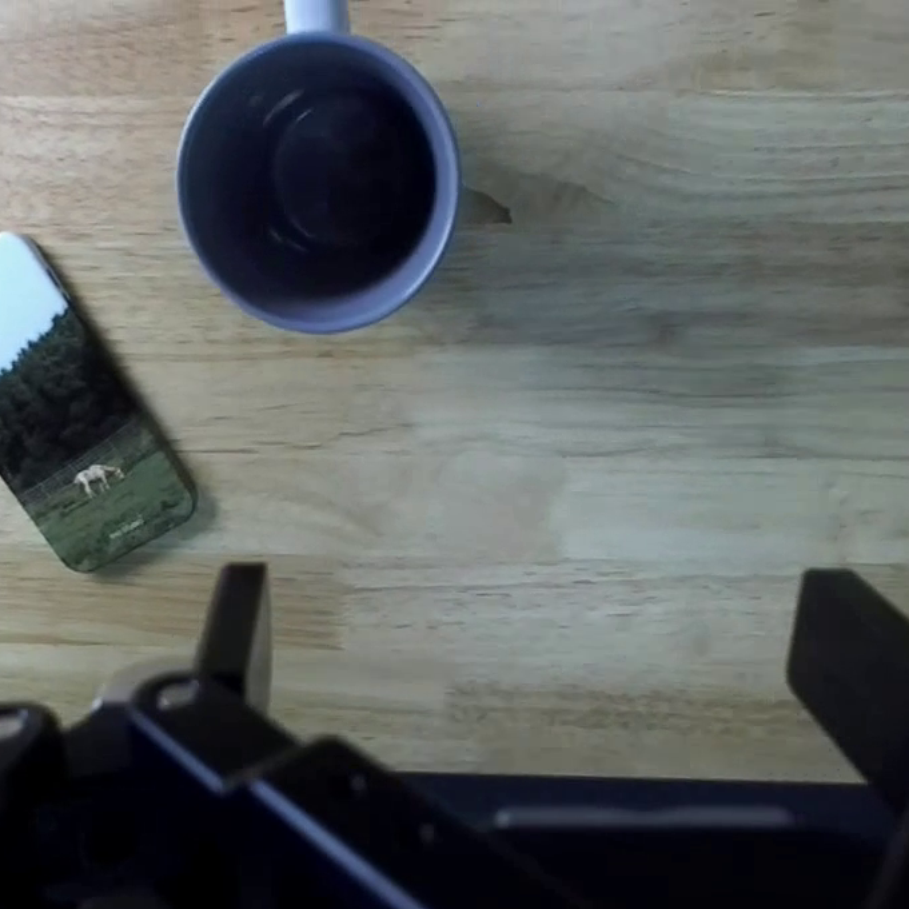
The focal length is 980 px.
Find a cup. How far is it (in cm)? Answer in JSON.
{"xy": [319, 187], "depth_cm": 39.9}
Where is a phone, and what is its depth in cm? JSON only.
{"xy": [42, 406], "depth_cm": 43.9}
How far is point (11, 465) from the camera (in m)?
0.45
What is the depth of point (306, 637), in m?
0.48
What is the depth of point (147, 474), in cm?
44.7
